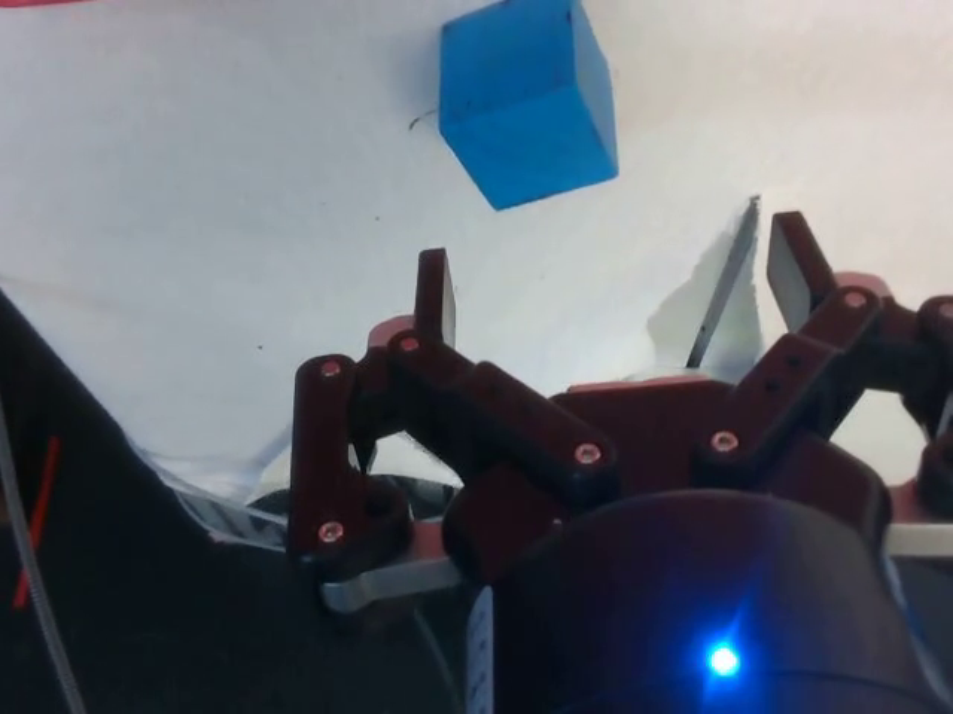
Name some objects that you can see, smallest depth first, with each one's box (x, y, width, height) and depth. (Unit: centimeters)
1. blue cube: [439, 0, 179, 210]; 29.4 cm
2. white paper sheet: [0, 0, 953, 504]; 41.9 cm
3. red object: [12, 436, 48, 174]; 95.2 cm

